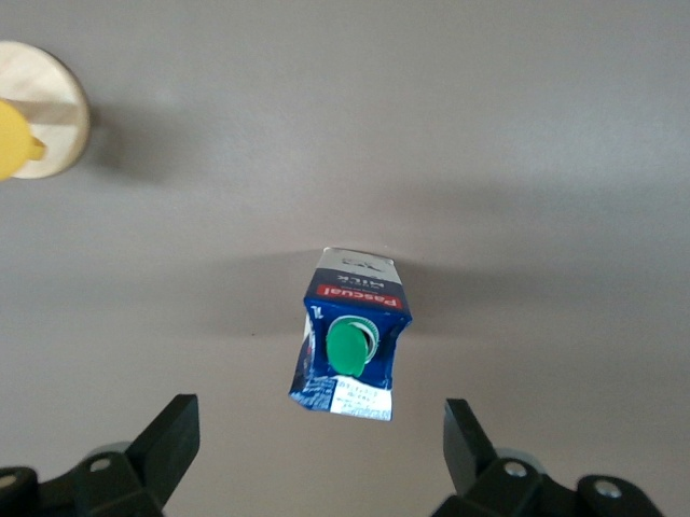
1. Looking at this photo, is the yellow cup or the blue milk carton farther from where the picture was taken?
yellow cup
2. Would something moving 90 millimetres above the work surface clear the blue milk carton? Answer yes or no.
no
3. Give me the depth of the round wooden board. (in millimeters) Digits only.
403
